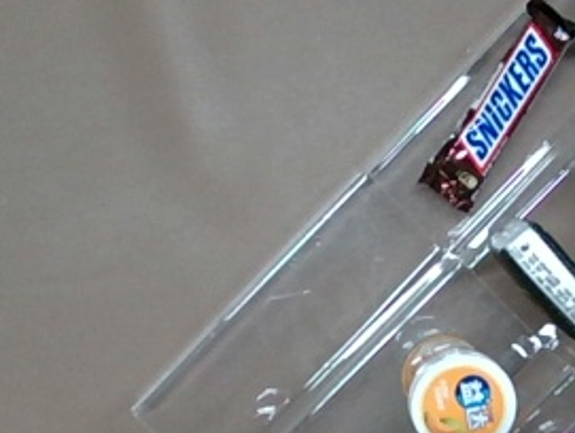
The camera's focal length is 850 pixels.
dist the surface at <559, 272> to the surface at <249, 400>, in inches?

9.9 inches

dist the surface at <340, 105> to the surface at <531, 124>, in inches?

5.1 inches

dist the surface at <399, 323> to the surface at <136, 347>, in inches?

7.2 inches

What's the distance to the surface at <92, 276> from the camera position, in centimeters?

59.1 centimeters

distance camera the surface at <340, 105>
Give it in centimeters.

58.0 centimeters

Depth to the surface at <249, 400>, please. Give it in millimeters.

578 millimeters

